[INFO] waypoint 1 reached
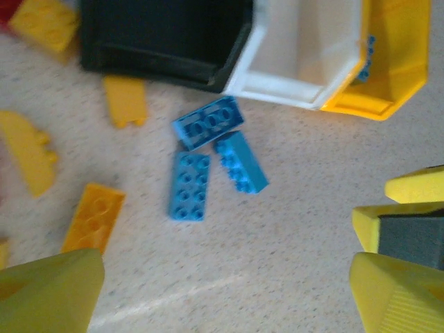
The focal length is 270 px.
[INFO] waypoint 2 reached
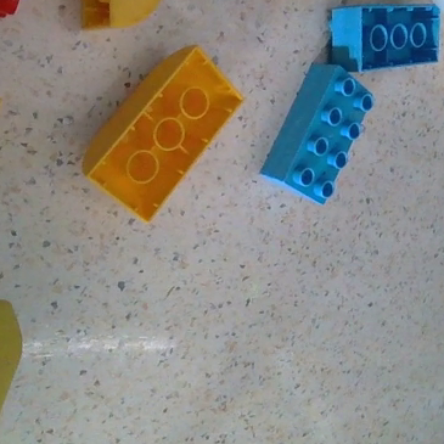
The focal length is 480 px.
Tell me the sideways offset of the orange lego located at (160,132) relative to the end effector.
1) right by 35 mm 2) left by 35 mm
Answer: 2)
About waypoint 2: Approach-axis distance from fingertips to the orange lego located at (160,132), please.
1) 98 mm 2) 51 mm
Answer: 1)
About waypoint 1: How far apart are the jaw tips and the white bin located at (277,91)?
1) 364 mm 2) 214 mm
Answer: 2)
